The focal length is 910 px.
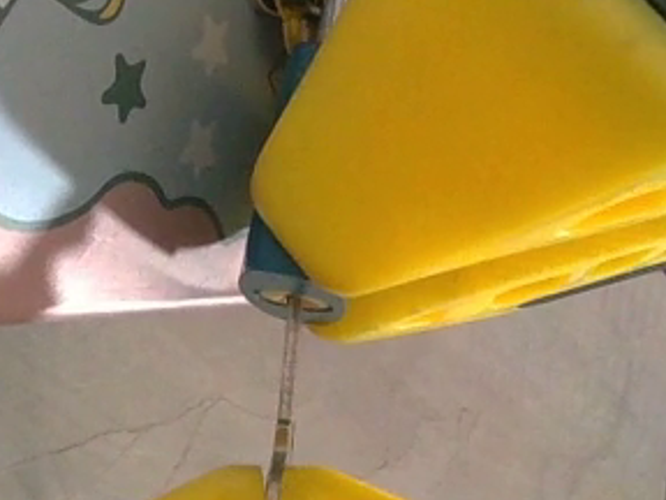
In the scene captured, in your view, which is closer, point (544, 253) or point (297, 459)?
point (544, 253)

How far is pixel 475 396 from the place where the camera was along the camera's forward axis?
0.335m

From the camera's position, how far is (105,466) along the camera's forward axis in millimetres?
204

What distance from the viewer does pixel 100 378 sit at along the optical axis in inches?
8.53

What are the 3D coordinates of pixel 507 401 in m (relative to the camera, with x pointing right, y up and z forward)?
(0.065, -0.056, 0.351)

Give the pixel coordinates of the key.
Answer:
(283, 406)

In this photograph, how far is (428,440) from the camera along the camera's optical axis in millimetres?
299

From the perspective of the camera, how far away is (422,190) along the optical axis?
0.251ft

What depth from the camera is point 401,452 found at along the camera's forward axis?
0.286 meters

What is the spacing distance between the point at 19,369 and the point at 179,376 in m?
0.046

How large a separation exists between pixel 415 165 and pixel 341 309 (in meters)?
0.026

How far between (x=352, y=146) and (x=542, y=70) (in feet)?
0.056

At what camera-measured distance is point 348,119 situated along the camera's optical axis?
7.7cm

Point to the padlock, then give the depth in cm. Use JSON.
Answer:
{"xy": [283, 288], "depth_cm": 9.6}

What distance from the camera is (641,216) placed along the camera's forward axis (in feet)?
0.267

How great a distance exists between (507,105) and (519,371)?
312 mm

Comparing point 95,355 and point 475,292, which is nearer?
point 475,292

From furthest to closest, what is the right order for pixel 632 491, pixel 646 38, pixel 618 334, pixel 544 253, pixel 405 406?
pixel 618 334 → pixel 632 491 → pixel 405 406 → pixel 544 253 → pixel 646 38

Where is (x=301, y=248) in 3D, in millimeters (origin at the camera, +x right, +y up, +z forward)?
(-3, 0, 83)
